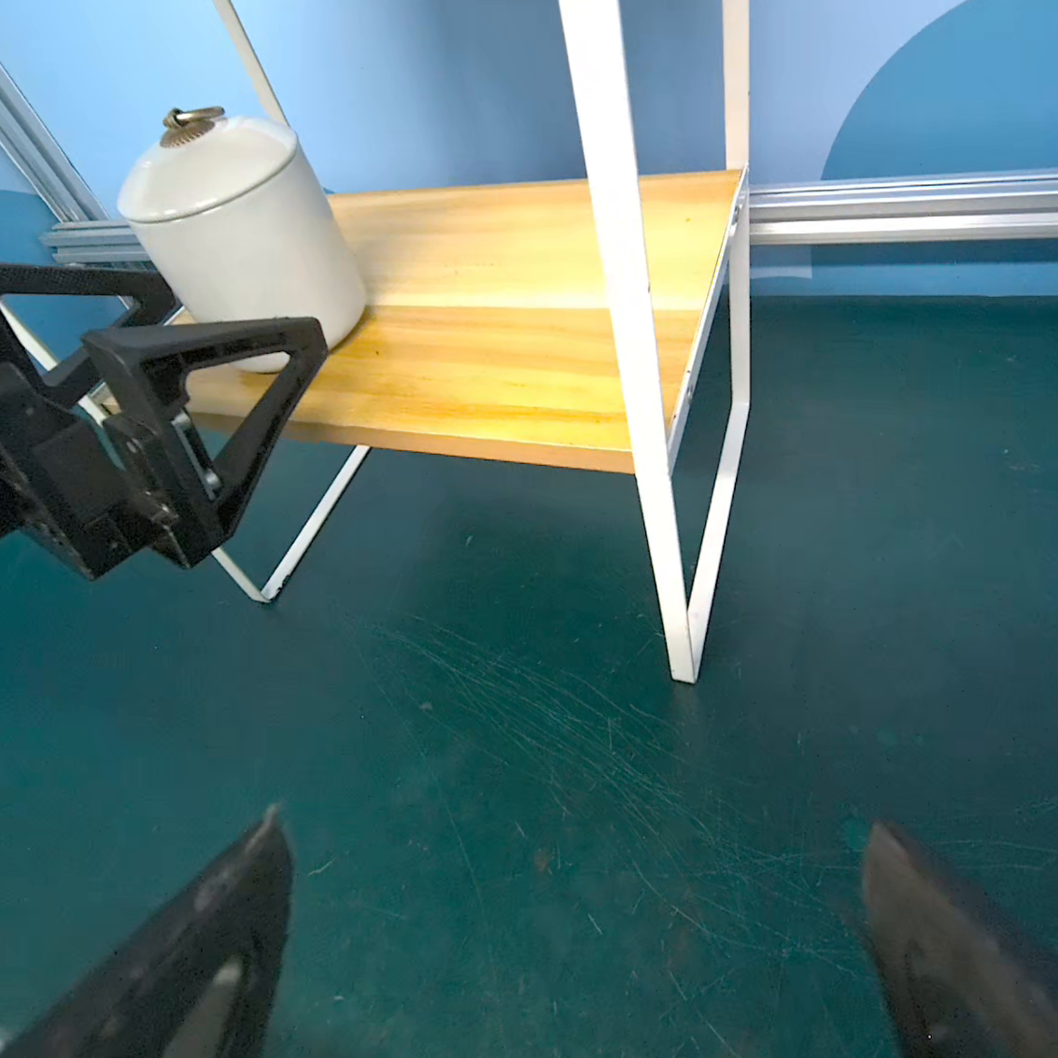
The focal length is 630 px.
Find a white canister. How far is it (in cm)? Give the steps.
Pixel: (220, 200)
Edges: (169, 283), (320, 185)
Span in pixels = √((320 - 169)² + (283 - 185)²) = 180 px
Real span ≈ 7.4 cm
Distance from the camera = focal length × real span / span in pixels = 630 × 7.4 / 180 = 25.9 cm
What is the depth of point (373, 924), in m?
0.297
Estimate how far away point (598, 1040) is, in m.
0.256
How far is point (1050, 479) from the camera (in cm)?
38.3
